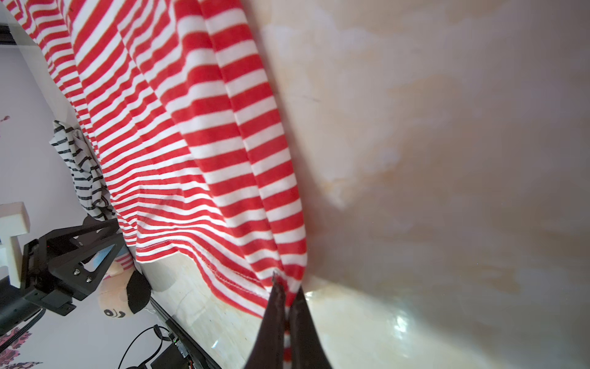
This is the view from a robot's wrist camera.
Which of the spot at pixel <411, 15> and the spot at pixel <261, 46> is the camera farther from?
the spot at pixel <261, 46>
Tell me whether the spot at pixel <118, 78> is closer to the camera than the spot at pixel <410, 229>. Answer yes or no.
No
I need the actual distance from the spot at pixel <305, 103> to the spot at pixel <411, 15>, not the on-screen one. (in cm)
I get 3.4 cm.
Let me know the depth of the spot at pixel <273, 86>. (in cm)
Approximately 7.6 cm.
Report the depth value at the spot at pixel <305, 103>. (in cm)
Looks like 7.1 cm.
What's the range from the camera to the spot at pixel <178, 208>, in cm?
About 15.2 cm.
